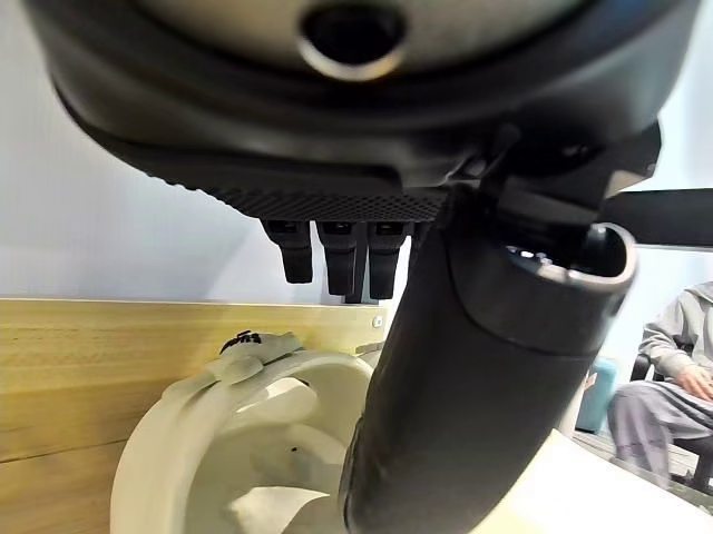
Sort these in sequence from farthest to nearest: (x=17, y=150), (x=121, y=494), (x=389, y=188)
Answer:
(x=17, y=150), (x=121, y=494), (x=389, y=188)

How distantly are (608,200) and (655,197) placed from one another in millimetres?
19

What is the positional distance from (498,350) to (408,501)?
0.046m

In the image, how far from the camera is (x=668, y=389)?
111.4 cm

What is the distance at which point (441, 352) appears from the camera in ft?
0.198

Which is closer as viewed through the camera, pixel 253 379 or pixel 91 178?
pixel 253 379

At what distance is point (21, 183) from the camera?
0.573 feet

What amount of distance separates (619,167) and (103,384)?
22.2 centimetres

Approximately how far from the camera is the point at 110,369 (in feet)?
0.571

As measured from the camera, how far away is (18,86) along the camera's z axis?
16.7 centimetres

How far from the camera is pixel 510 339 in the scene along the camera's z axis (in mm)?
55

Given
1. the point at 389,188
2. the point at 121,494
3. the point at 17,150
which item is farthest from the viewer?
the point at 17,150

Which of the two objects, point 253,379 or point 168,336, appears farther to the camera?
point 168,336

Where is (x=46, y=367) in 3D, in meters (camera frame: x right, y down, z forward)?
(-0.152, 0.041, 0.158)

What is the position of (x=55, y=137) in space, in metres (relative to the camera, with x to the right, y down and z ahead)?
(-0.170, -0.077, 0.180)

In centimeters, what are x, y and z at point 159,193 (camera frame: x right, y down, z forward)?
(-13.6, -5.6, 21.7)

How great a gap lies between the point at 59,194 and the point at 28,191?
0.042ft

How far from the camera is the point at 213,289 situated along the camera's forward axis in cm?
24.5

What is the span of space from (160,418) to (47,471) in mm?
75

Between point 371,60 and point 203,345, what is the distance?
202 mm

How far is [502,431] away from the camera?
6.5cm

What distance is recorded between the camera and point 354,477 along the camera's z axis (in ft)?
0.296
